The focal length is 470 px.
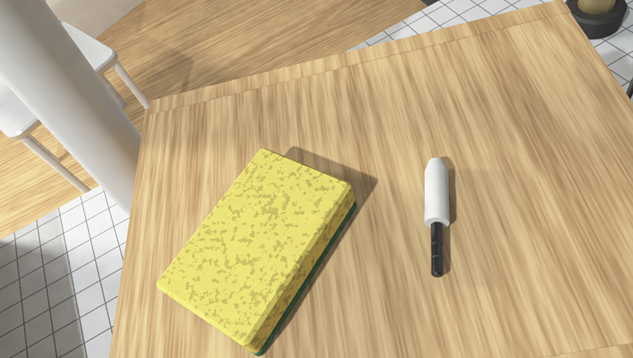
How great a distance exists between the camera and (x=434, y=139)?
0.290m

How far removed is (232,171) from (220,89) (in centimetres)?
8.2

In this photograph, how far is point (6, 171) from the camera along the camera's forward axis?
2073 mm

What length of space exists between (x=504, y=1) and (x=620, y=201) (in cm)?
64.6

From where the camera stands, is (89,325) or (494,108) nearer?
(494,108)

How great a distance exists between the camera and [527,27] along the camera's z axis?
1.065 feet

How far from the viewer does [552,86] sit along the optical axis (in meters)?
0.293

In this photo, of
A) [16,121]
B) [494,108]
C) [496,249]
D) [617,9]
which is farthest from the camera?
[16,121]

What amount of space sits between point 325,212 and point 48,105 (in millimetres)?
222

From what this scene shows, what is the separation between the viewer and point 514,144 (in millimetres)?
275

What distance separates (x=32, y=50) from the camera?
30.2cm

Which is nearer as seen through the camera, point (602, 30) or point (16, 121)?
point (602, 30)

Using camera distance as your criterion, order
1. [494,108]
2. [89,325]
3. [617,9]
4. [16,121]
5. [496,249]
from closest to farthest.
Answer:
[496,249] < [494,108] < [89,325] < [617,9] < [16,121]

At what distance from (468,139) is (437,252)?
0.083 m

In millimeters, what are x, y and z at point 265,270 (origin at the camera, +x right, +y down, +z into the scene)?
(-26, 47, 238)

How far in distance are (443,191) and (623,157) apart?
0.101m

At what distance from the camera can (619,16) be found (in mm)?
668

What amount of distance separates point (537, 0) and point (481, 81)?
0.577 m

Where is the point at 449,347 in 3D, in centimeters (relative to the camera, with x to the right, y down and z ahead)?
(6.3, 8.1, 22.2)

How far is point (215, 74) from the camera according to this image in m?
2.126

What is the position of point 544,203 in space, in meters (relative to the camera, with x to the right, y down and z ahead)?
(0.123, 0.013, 0.251)

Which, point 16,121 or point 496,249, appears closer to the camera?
point 496,249

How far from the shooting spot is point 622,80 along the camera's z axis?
64.6 cm
